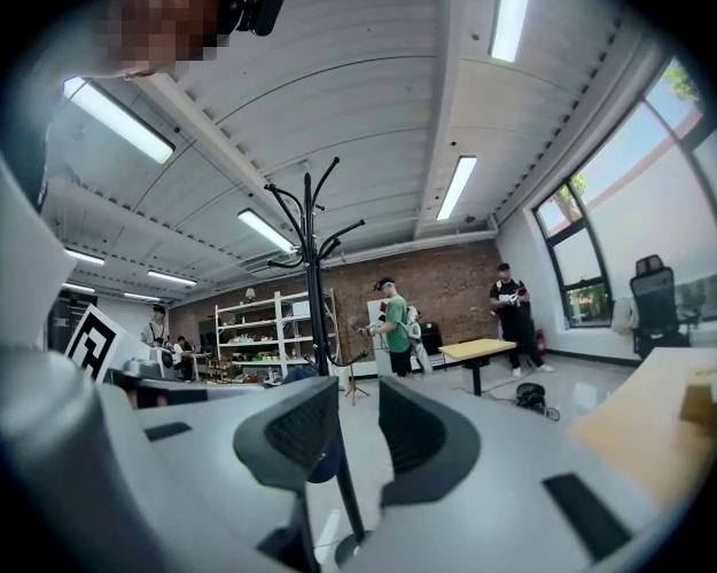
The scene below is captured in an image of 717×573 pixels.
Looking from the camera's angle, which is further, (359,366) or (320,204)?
(359,366)

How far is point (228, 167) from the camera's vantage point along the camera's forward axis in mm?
1224

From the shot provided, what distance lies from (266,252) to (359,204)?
79.07 inches

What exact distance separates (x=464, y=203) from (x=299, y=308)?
3549mm

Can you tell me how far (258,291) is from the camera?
416.2 centimetres

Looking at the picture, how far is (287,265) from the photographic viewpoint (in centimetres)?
52.7

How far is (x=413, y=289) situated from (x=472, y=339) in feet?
5.20

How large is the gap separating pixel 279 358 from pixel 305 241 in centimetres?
340.8

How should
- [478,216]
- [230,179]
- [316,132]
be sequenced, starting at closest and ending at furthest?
1. [316,132]
2. [230,179]
3. [478,216]

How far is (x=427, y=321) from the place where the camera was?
328.4 cm

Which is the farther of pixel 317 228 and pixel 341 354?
pixel 341 354

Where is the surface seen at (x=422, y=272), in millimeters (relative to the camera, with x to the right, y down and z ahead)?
(1341, -303, 3488)

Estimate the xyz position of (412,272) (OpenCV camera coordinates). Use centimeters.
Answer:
(112.8, -30.3, 352.9)

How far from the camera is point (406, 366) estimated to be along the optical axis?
1864mm

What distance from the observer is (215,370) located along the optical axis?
306.3cm

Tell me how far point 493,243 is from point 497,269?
62.1 centimetres

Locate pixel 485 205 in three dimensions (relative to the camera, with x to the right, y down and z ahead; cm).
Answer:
(238.9, -154.4, 267.3)

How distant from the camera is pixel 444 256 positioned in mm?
3457

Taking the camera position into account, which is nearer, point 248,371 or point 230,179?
point 230,179

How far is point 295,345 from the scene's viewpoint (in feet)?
11.15

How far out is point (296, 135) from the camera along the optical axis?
128.1cm

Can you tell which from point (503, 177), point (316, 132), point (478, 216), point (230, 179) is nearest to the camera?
point (316, 132)

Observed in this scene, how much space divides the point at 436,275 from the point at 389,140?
266.9 centimetres
